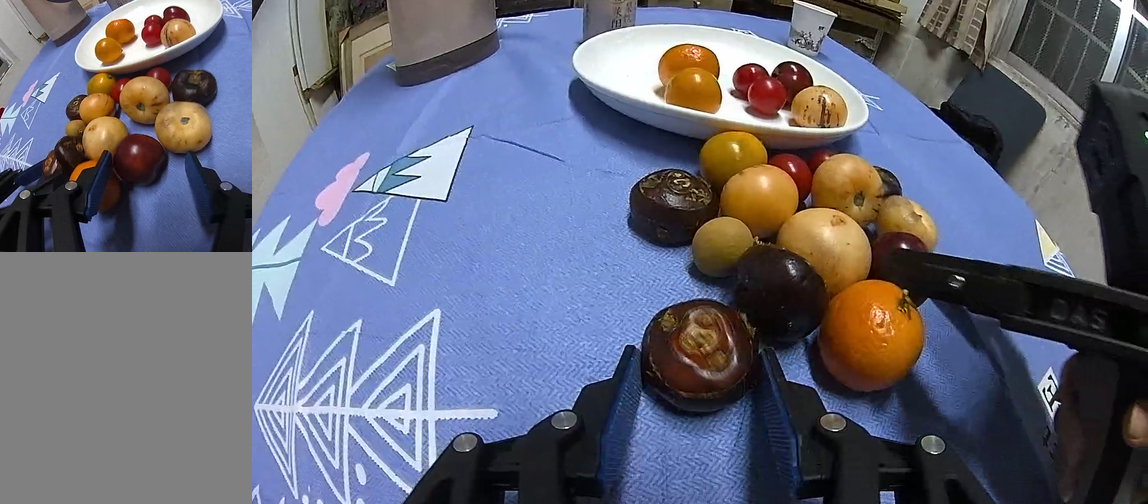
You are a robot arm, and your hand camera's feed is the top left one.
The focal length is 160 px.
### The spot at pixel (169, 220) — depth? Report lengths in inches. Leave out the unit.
4.3

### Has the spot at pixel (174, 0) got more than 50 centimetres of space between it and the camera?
no

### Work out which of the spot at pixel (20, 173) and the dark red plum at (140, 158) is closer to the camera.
dark red plum at (140, 158)

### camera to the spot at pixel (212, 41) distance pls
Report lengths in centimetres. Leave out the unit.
17.2

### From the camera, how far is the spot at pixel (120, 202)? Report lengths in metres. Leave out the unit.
0.136

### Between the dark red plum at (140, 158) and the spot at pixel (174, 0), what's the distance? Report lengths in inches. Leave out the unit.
12.5

